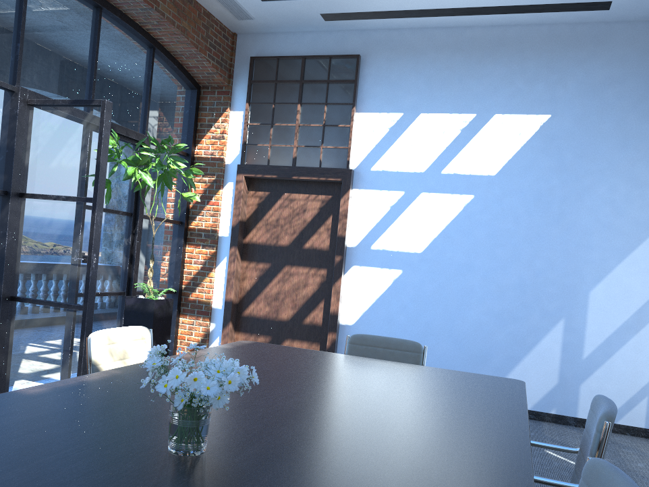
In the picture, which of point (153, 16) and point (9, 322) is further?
point (153, 16)

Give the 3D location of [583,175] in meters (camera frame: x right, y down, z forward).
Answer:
(2.56, -0.68, 5.98)

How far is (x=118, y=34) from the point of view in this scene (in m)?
5.92

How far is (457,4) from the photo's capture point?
233 inches

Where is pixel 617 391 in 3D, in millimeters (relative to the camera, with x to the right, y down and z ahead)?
(2839, 1435, 5762)

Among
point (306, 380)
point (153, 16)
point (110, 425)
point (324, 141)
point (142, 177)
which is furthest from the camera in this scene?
point (324, 141)

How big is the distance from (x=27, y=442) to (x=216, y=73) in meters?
5.87

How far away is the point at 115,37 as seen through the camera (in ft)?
19.3

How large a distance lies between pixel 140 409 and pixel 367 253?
4685 millimetres

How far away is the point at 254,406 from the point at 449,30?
5345 mm

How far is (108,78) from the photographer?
5.82 meters

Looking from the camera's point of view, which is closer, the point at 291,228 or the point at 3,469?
the point at 3,469

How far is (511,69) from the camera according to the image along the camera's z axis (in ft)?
20.5

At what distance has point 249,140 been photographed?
7.07 metres

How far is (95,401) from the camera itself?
2.12 metres

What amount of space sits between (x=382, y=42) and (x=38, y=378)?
15.8 feet

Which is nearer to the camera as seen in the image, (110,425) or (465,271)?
(110,425)

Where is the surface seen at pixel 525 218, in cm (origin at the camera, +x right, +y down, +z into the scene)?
(205, -25, 612)

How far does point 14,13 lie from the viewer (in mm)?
4731

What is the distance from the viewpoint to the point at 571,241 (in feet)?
19.6

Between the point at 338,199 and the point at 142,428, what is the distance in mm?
5113

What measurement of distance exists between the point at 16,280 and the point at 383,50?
173 inches

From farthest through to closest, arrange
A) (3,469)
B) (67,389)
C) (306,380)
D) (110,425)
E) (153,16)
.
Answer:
(153,16), (306,380), (67,389), (110,425), (3,469)
